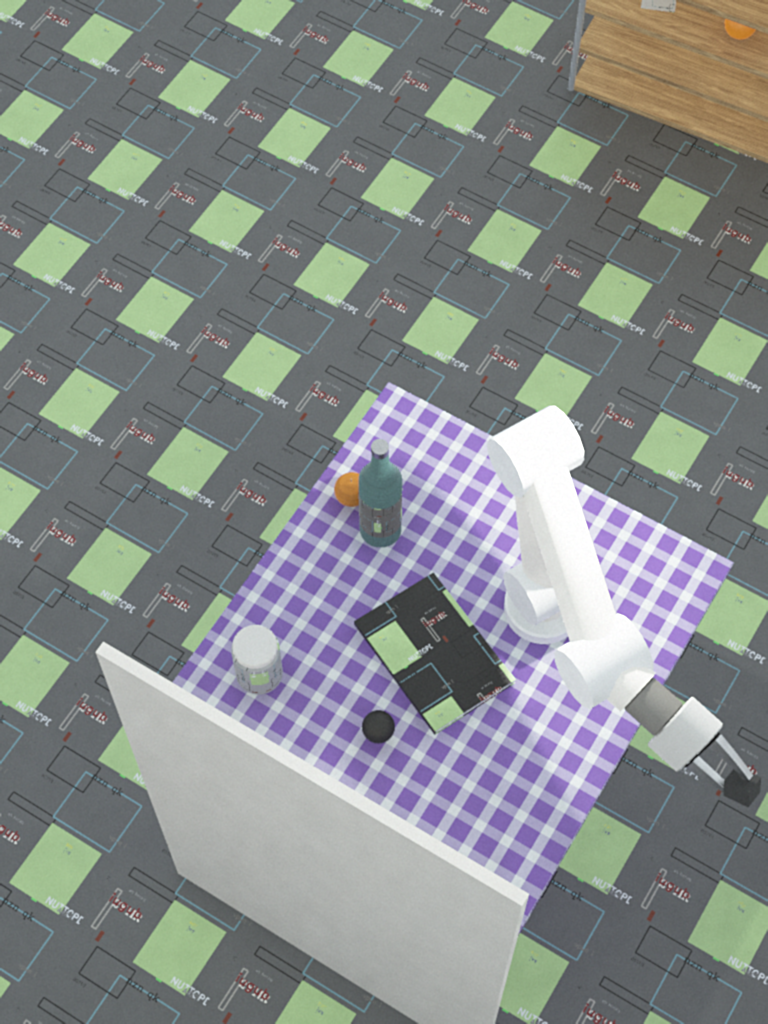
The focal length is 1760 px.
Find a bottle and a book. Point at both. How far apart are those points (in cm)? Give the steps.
Bottle: pixel (380, 498), depth ≈ 301.1 cm
Book: pixel (434, 653), depth ≈ 306.3 cm
Difference in the image plane ≈ 28.5 cm
Depth difference = 306.3 - 301.1 = 5.2 cm
Distance = √(difference in the image plane² + depth difference²) = √(28.5² + 5.2²) = 29.0 cm
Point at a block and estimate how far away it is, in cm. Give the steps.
Location: (741, 788)
Opposite edges: (726, 778), (758, 794)
Size in the image = √((758 - 726)² + (794 - 778)²) = 36 px
Actual size ≈ 5.5 cm
Depth = focal length × actual size / size in the image = 1760 × 5.5 / 36 = 268.9 cm
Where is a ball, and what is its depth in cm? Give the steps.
Location: (378, 726)
Opposite edges: (378, 710), (378, 743)
Size in the image = 743 - 710 = 33 px
Actual size ≈ 5.5 cm
Depth = focal length × actual size / size in the image = 1760 × 5.5 / 33 = 293.3 cm
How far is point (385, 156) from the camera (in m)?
4.644
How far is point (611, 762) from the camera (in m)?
2.987
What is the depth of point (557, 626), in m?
3.066
